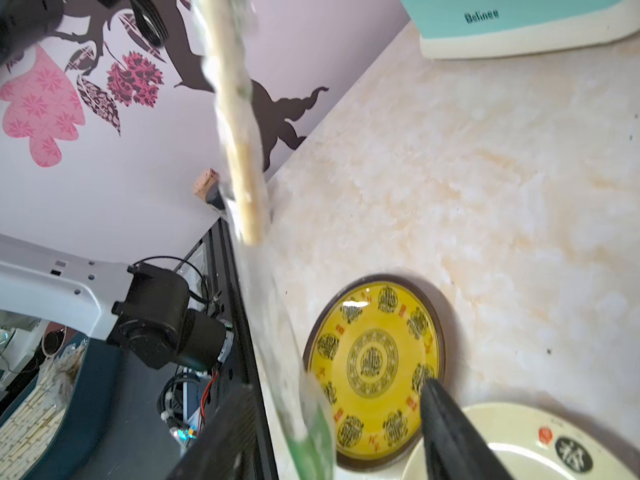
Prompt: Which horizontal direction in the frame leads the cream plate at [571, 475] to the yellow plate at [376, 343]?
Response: left

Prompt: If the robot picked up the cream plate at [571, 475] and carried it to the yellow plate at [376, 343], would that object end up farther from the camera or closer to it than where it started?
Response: farther

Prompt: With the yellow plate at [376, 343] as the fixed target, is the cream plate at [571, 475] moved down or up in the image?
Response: up

